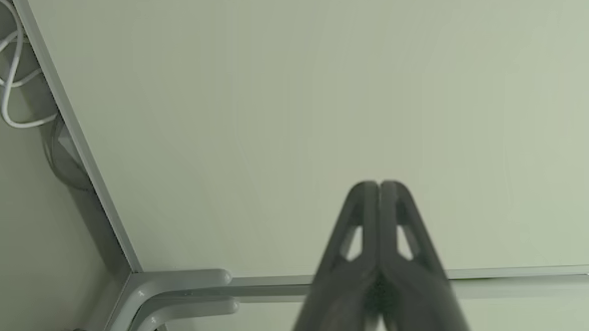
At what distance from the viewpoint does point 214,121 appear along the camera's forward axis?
0.77 meters

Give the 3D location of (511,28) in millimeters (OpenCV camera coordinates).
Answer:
(288, -186, 613)

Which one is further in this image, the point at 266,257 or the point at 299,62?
the point at 266,257

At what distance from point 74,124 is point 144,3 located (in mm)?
237

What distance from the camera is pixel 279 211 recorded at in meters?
0.85

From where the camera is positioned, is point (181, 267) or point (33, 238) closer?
point (33, 238)

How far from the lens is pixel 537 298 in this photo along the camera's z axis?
861 millimetres

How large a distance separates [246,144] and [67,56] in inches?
10.62

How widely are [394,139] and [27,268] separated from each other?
58.2cm

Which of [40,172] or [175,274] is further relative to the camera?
[175,274]

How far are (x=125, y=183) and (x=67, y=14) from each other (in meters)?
0.28

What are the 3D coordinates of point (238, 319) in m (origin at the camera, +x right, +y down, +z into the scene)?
(-0.110, 0.312, 1.032)

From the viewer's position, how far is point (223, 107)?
2.469 feet

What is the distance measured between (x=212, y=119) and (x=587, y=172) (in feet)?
1.95

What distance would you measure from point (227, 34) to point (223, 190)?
271mm

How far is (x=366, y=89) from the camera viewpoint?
0.70 m

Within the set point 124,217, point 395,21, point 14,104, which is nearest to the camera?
point 395,21

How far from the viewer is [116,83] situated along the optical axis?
75.8 centimetres

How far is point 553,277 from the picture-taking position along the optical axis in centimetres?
83.7

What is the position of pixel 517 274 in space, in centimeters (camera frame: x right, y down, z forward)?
(41.3, 20.5, 85.6)

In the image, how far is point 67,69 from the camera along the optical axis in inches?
29.81

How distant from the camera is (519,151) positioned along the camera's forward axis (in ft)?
2.35

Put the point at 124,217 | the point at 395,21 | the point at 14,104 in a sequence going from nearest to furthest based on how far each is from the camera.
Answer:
1. the point at 395,21
2. the point at 14,104
3. the point at 124,217
